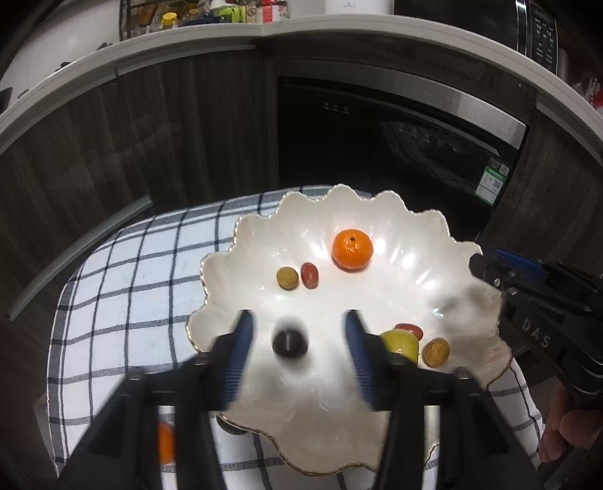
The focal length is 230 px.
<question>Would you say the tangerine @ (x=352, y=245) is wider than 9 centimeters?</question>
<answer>nope</answer>
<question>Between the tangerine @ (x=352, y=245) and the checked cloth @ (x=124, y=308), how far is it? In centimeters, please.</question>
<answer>28.1 centimeters</answer>
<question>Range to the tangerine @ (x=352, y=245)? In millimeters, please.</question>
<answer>242 millimeters</answer>
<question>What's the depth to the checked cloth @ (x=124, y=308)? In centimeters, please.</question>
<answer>21.9 centimeters</answer>
